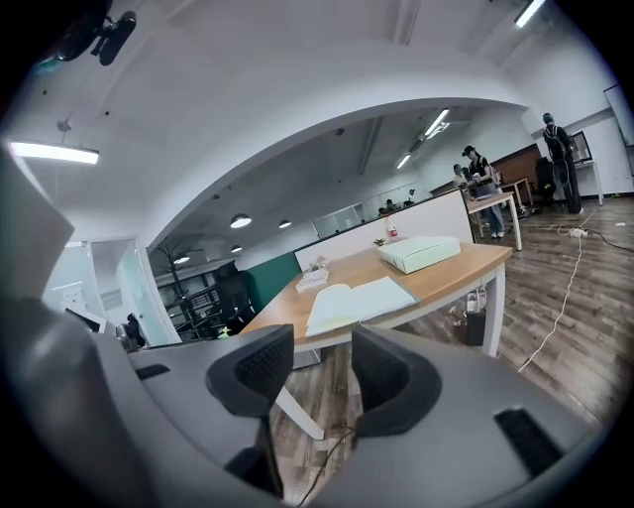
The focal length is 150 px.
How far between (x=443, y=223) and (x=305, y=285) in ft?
4.422

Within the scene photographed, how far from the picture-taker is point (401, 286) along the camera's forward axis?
16.36 inches

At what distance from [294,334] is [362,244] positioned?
1.039 metres

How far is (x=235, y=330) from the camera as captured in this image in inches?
49.34

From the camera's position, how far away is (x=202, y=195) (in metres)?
1.610

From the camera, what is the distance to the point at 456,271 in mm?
341

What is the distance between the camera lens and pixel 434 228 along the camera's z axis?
46.18 inches

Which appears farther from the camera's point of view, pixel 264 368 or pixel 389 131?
pixel 389 131

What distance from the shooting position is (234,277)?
1504 mm

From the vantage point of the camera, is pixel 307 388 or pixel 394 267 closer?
pixel 394 267

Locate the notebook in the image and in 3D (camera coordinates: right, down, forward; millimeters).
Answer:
(358,300), at (113, 145, 430)

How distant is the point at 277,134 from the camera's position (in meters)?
1.340

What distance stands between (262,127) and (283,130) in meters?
0.293

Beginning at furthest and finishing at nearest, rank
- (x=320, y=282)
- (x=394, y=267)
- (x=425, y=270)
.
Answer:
(x=320, y=282)
(x=394, y=267)
(x=425, y=270)

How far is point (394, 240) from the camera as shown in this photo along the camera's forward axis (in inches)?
47.26

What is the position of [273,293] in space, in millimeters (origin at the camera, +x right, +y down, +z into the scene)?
(-488, 437, 1504)

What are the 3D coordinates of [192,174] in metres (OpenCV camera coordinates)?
(-1.730, -1.048, 1.531)

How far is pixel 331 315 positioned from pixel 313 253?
98.0 cm
